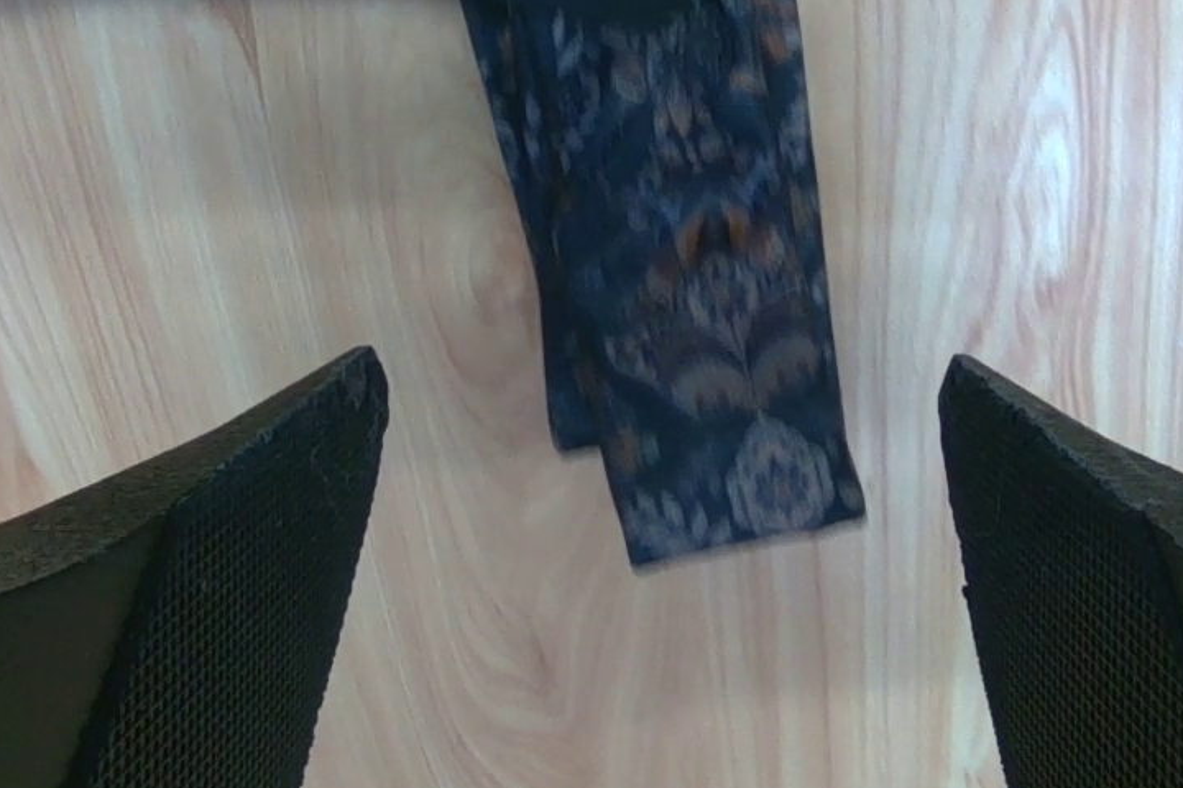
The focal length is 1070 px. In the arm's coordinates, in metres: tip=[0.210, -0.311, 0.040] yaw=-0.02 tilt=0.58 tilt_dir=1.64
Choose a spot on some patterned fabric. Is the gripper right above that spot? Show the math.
Patterned fabric: pixel (654, 130)
Going straight down, the gripper lands at: (670, 320)
Gap right in the picture ≈ -0.003 m
Gap up in the picture ≈ 0.031 m
Picture right, in the arm's axes = (cos(yaw), sin(yaw)) = (cos(-0.02), sin(-0.02)) = (1.000, -0.020)
Picture up, in the arm's axes = (-sin(yaw), cos(yaw)) = (0.020, 1.000)
Move = gap right * picture right + gap up * picture up = -0.003 * (1.000, -0.020) + 0.031 * (0.020, 1.000) = (-0.002, 0.031) m
New position = tip + move = (0.210, -0.311) + (-0.002, 0.031) = (0.208, -0.280) m
Distance to move = sqrt((-0.002)^2 + 0.031^2) = 0.031 m
Lined up (within 0.02 m)? 0.031 >= 0.02, so no
